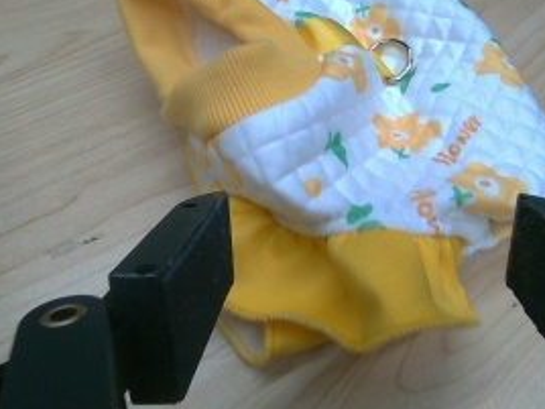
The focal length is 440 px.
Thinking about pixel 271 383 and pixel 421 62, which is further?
pixel 421 62

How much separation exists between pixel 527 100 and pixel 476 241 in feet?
0.232

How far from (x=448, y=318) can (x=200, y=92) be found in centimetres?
9.7

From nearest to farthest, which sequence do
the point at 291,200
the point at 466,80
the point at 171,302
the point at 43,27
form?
1. the point at 171,302
2. the point at 291,200
3. the point at 466,80
4. the point at 43,27

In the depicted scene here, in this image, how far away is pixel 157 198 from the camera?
0.183m

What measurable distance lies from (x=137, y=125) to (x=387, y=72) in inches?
4.62

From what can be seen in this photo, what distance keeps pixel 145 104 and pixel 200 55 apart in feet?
0.119

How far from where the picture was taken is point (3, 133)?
0.657 ft

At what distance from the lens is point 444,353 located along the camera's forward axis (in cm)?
15.0

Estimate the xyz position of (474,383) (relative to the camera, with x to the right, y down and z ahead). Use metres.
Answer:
(0.069, 0.062, 0.144)

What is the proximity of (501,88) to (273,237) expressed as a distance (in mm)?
115

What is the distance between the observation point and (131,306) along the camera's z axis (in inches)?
2.84

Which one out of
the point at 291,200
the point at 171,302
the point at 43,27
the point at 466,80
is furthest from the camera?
the point at 43,27

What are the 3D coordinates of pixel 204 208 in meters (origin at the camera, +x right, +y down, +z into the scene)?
(-0.014, 0.001, 0.095)

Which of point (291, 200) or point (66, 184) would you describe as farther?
point (66, 184)

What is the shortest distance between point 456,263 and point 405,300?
3.7 centimetres

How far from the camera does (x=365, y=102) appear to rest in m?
0.167

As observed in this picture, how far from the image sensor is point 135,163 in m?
0.192

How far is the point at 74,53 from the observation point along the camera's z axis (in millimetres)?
226

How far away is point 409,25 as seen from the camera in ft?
0.674

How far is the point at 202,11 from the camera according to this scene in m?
0.186

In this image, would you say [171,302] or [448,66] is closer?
[171,302]

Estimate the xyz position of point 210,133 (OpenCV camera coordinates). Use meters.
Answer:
(-0.019, -0.022, 0.140)
